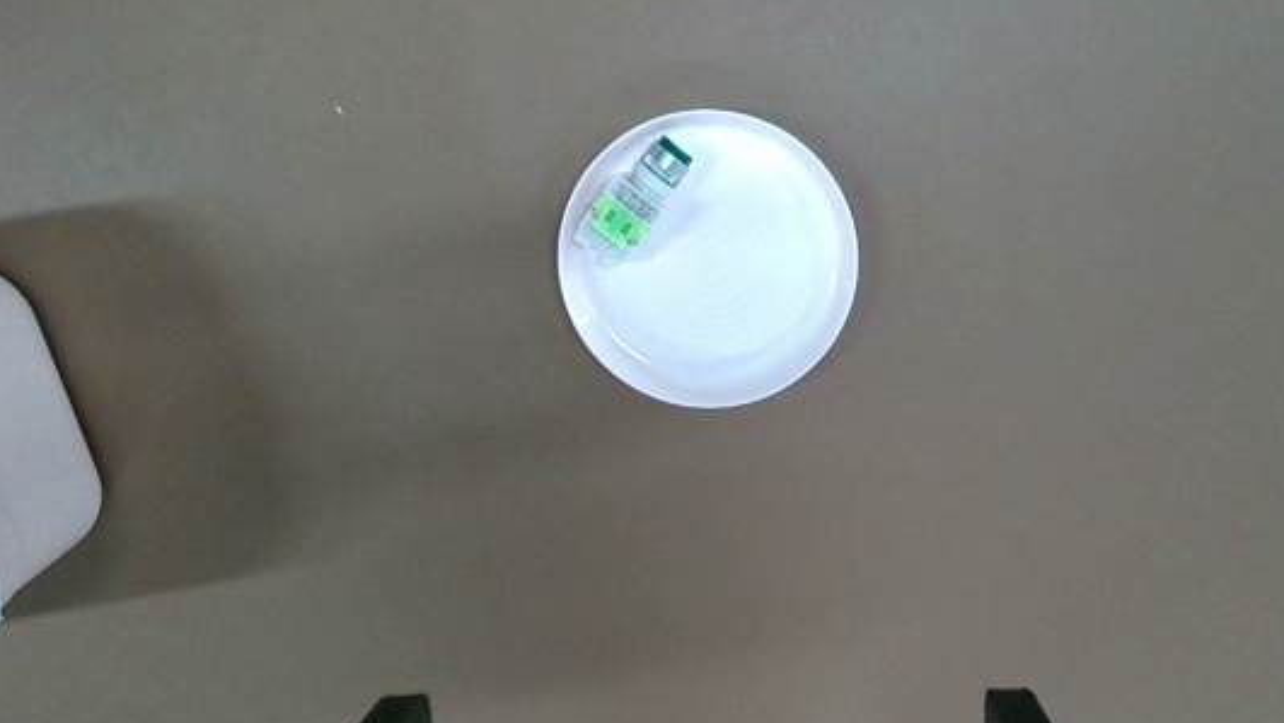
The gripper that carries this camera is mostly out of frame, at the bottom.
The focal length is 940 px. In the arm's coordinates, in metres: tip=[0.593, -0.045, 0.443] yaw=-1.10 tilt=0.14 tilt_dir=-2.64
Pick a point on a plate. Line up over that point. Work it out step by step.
Plate: pixel (726, 305)
Where the gripper would land: (743, 287)
Error right in the picture ≈ -0.011 m
Error up in the picture ≈ -0.012 m
Picture right, in the arm's axes = (cos(yaw), sin(yaw)) = (cos(-1.10), sin(-1.10)) = (0.454, -0.891)
Picture up, in the arm's axes = (-sin(yaw), cos(yaw)) = (0.891, 0.454)
Move = error right · picture right + error up · picture up = -0.011 · (0.454, -0.891) + (-0.012) · (0.891, 0.454) = (-0.016, 0.004) m
Goal = tip + move = (0.593, -0.045) + (-0.016, 0.004) = (0.577, -0.041) m
Length of the move = √((-0.016)² + 0.004²) = 0.016 m
Lined up to begin with (within 0.02 m)? 0.016 < 0.02, so yes
